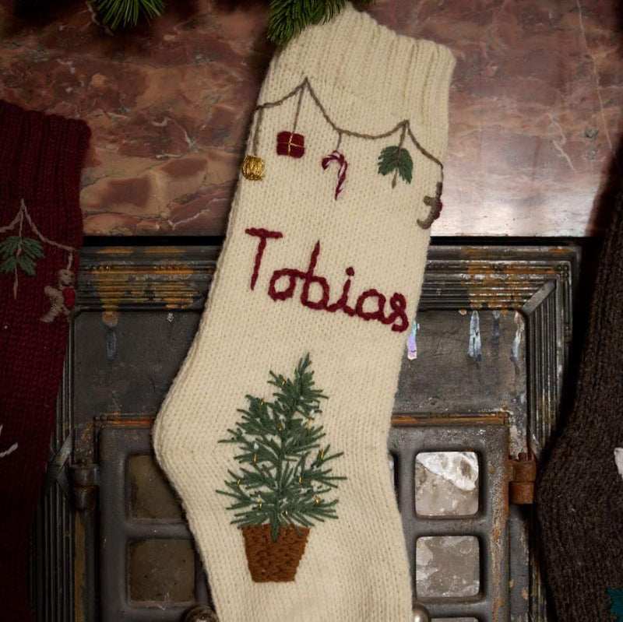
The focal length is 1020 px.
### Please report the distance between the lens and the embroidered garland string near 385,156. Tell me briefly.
95.7 cm, roughly.

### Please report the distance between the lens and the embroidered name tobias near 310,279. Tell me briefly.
94.3 cm, roughly.

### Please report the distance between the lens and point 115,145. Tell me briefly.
97.4 cm, roughly.

